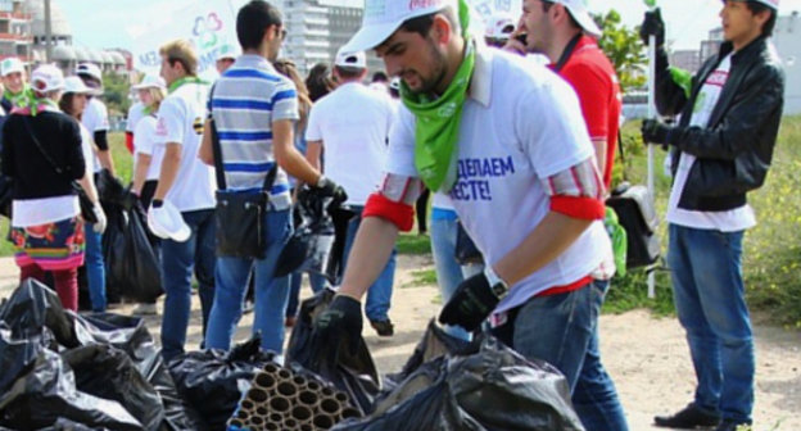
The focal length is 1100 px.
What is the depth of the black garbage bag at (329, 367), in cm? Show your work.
Edge pixels: (302, 302), (370, 412)
Real size ≈ 40.3 cm
Apparent size = √((370 - 302)² + (412 - 302)²) = 129 px
Distance = focal length · real size / apparent size = 1100 · 40.3 / 129 = 343.6 cm
